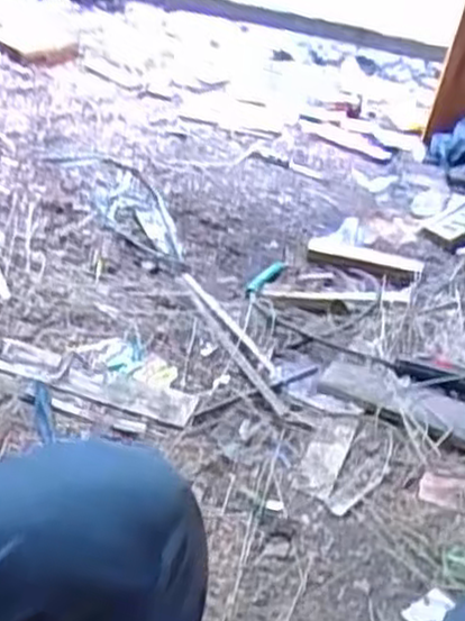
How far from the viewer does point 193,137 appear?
5.881 feet

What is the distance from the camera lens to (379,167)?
6.136ft

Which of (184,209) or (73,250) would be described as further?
(184,209)

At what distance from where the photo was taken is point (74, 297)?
1.311m

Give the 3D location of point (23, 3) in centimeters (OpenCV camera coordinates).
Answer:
(-51.1, -74.8, 225.7)

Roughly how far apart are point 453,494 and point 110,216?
0.804 m

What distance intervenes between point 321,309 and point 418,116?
3.773ft

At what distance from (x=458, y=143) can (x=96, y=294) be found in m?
0.979

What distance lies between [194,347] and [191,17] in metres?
1.239

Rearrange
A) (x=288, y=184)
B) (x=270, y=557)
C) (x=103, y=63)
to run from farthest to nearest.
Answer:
(x=103, y=63) → (x=288, y=184) → (x=270, y=557)

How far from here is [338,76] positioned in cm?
230.6

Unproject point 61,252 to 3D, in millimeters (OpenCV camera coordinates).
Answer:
(-273, -90, 1402)

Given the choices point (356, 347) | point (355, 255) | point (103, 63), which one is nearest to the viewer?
point (356, 347)

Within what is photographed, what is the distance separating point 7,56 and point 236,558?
1.380 m

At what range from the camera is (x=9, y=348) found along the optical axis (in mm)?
1190

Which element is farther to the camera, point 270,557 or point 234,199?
point 234,199

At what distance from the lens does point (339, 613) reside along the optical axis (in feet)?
2.960

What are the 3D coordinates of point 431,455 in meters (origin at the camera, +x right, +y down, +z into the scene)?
(0.275, 0.199, 1.121)

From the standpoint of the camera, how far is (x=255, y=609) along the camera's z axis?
89.2 centimetres

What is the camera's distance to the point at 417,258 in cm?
157.4

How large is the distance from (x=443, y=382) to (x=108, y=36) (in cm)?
149.8

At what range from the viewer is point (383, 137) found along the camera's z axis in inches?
80.25

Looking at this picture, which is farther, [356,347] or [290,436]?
[356,347]
